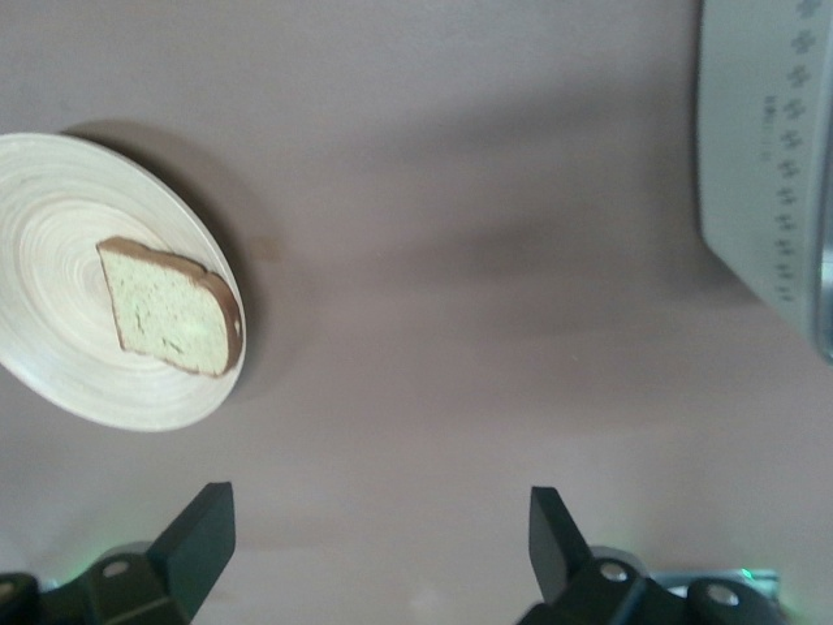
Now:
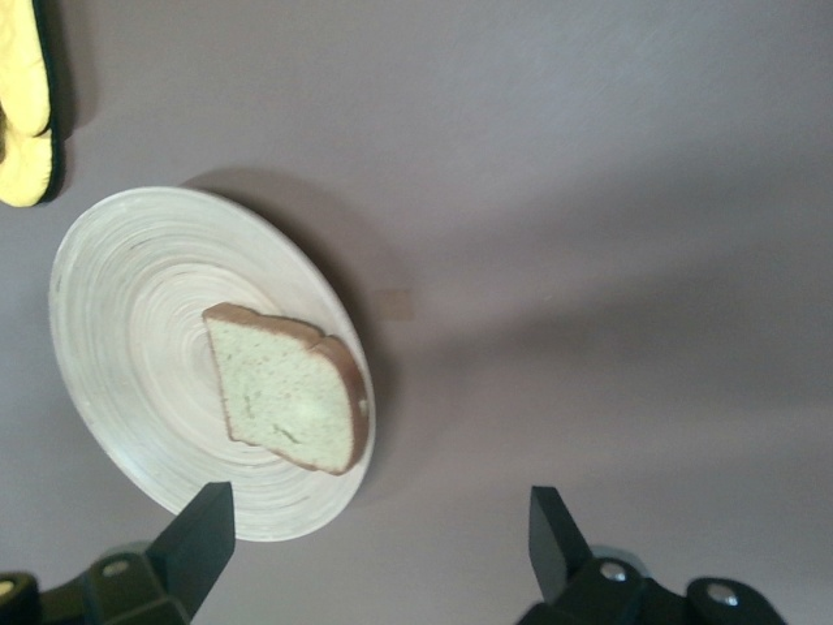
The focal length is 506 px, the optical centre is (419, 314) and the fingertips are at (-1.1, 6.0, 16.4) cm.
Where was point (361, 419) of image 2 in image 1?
[236, 336]
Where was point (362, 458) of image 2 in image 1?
[236, 366]
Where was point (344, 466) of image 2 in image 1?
[221, 371]
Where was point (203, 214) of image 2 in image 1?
[96, 162]
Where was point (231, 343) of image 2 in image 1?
[123, 271]
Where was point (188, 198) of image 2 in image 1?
[81, 148]
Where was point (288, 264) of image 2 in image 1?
[174, 212]
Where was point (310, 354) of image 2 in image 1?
[195, 286]
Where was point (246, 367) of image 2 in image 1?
[138, 292]
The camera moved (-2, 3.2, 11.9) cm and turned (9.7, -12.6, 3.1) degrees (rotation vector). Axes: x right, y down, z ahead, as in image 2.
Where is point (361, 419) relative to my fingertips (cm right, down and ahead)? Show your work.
In image 1: (236, 336)
Lens distortion: small
With the camera's turn undone = (236, 336) rotated by (-9.7, 12.6, -3.1) degrees = (356, 427)
Disparity in y = 427 - 419 = 8 px, too small to triangulate
Estimated depth: about 33.1 cm
Right of the camera = (x - centre x) * depth / focal length = (361 - 419) * 33.1 / 506 = -3.8 cm
Down from the camera = (y - centre y) * depth / focal length = (419 - 314) * 33.1 / 506 = 6.9 cm
From the fingertips = (right, down, depth) - fingertips = (-3.8, 6.9, 33.1) - (-1.1, 6.0, 16.4) = (-2.7, 0.9, 16.7) cm
Is that point where the fingertips would close? no
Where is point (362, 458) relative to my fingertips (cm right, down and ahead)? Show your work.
In image 1: (236, 366)
Lens distortion: small
With the camera's turn undone = (236, 366) rotated by (-9.7, 12.6, -3.1) degrees = (356, 457)
Disparity in x = 356 - 362 = -6 px, too small to triangulate
Estimated depth: about 36.1 cm
Right of the camera = (x - centre x) * depth / focal length = (362 - 419) * 36.1 / 506 = -4.1 cm
Down from the camera = (y - centre y) * depth / focal length = (458 - 314) * 36.1 / 506 = 10.3 cm
From the fingertips = (right, down, depth) - fingertips = (-4.1, 10.3, 36.1) - (-1.1, 6.0, 16.4) = (-3.0, 4.3, 19.7) cm
Is that point where the fingertips would close? no
